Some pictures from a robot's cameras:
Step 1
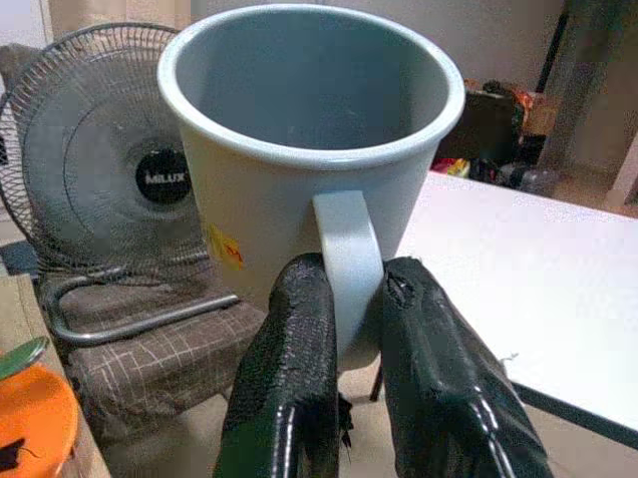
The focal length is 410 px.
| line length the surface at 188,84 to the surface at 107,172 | 23.2 in. |
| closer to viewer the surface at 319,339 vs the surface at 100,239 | The surface at 319,339. |
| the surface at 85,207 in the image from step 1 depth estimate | 25.2 in. |
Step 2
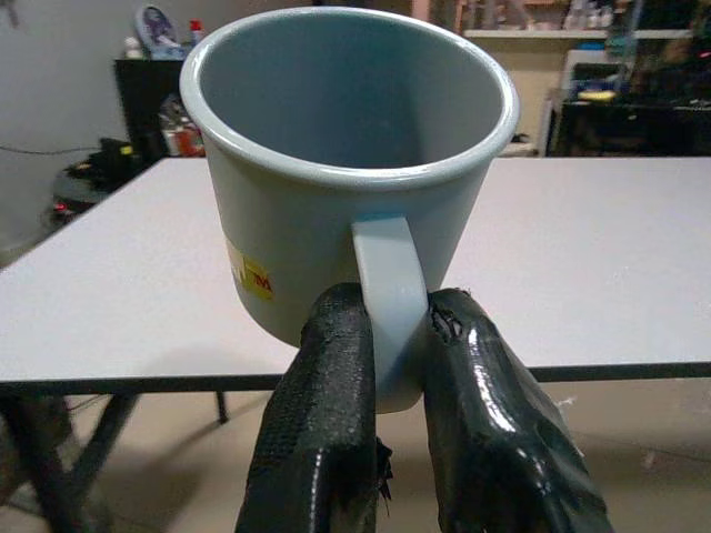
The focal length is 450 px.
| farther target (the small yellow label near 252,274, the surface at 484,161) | The small yellow label near 252,274. |
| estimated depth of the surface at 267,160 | 3.4 in. |
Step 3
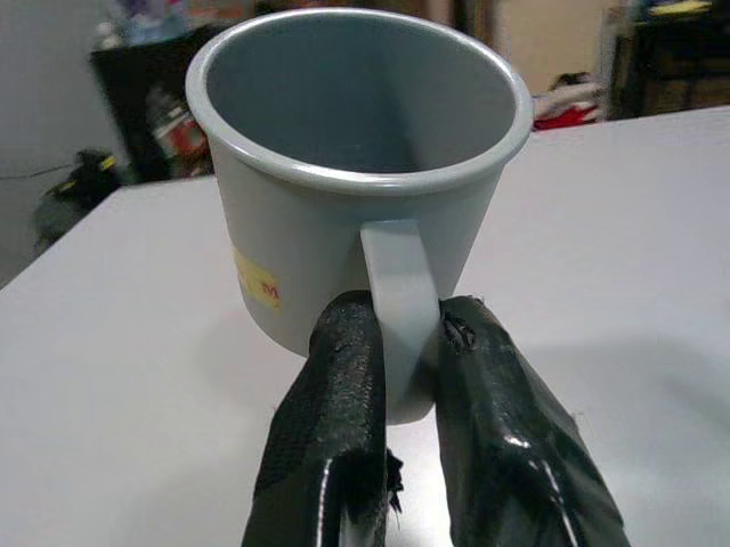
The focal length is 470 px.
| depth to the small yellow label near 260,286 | 4.9 in. |
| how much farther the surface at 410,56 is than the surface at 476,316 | 2.2 in. |
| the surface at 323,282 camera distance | 4.3 in. |
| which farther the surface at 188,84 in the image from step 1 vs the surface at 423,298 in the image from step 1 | The surface at 188,84 in the image from step 1. |
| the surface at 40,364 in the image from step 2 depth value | 14.1 in. |
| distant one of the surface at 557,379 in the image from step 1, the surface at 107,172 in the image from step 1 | The surface at 107,172 in the image from step 1. |
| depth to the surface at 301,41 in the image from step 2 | 5.1 in. |
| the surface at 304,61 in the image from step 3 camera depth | 5.4 in. |
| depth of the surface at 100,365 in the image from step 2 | 14.0 in. |
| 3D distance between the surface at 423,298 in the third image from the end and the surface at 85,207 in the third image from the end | 27.1 in. |
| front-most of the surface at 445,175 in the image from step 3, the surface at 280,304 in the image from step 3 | The surface at 445,175 in the image from step 3. |
